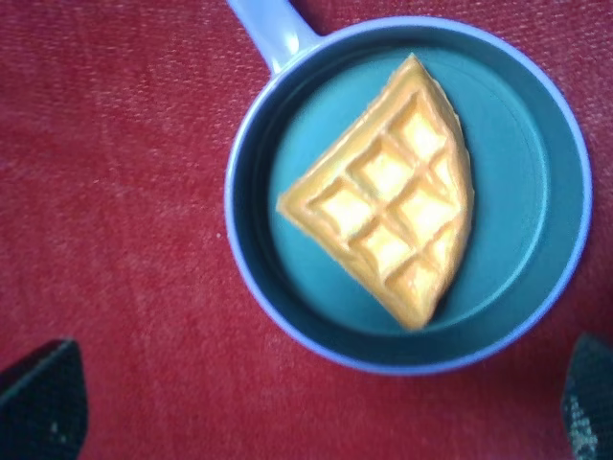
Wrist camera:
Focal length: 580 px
am i right that the point at column 211, row 96 is further from camera than the point at column 22, row 410
(yes/no) Answer: yes
Please tell me the depth of the point at column 118, row 304 as seen from the camera. [inches] Leave out the unit. Answer: 11.3
The point at column 457, row 16 vs the point at column 281, row 441, which is nearer the lens? Answer: point at column 457, row 16
